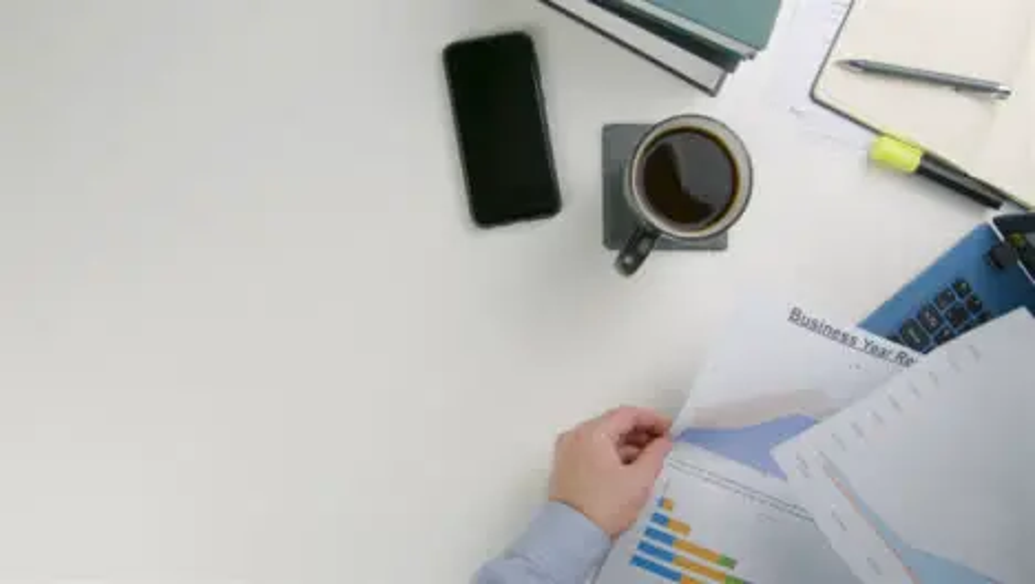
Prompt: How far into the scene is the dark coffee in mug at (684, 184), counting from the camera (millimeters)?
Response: That's 1229 millimeters.

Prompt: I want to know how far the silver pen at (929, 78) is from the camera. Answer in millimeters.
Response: Its depth is about 1260 millimeters.

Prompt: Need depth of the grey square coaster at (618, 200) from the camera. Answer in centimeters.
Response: About 127.9 centimeters from the camera.

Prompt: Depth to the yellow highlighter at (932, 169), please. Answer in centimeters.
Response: Its depth is about 126.3 centimeters.

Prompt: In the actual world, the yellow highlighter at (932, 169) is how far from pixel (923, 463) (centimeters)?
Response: roughly 22.2 centimeters

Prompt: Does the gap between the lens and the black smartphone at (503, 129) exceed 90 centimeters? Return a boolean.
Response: true

